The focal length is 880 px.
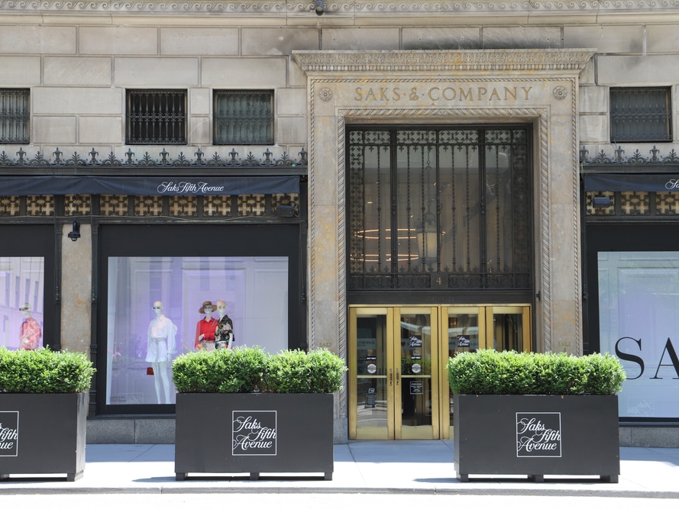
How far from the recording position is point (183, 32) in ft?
54.6

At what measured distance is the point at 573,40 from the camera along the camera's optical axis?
54.6 feet

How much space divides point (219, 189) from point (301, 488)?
6530mm

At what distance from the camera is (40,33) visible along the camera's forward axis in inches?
650

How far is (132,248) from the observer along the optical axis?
54.0ft

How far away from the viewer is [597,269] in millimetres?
16569

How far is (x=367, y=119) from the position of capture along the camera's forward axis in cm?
1662

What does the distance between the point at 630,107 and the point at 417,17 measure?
437 cm

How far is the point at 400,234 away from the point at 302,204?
1.98 m

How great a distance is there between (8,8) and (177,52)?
127 inches

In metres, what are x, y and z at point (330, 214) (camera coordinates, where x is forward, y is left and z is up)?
(16.25, 0.17, 0.75)

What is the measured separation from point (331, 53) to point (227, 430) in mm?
7719

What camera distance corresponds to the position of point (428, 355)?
658 inches

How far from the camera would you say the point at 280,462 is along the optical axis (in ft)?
38.3

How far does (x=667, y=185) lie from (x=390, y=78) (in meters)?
5.43

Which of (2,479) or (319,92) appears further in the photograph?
(319,92)

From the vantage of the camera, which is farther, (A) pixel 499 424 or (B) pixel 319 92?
(B) pixel 319 92

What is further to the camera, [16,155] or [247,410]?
[16,155]

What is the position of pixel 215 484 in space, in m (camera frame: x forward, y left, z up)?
(11.47, 1.62, -3.00)

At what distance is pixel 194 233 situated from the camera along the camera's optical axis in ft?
54.2

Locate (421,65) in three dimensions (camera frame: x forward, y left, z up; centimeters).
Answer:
(1637, -153, 352)
